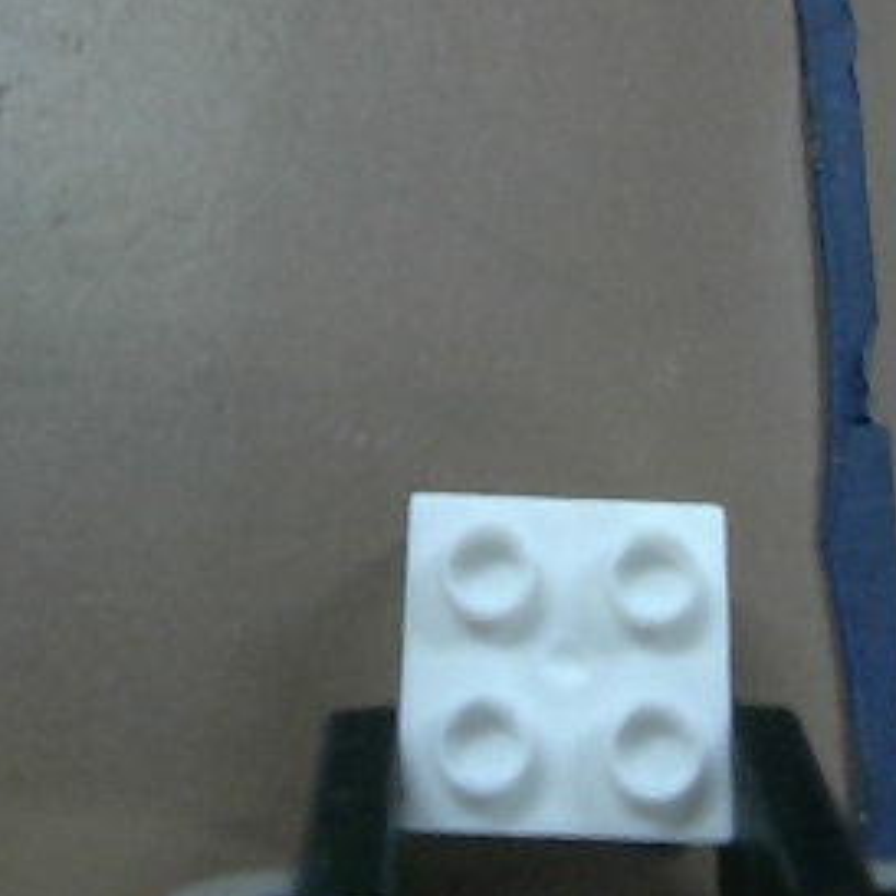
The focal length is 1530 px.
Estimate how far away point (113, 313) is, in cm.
18.3
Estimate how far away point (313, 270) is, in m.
0.186
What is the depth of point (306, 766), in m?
0.165
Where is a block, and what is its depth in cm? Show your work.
Location: (566, 618)
Edges: (562, 835), (575, 500)
Size in pixels = √((575 - 562)² + (835 - 500)²) = 335 px
Actual size ≈ 3.0 cm
Depth = focal length × actual size / size in pixels = 1530 × 3.0 / 335 = 13.7 cm
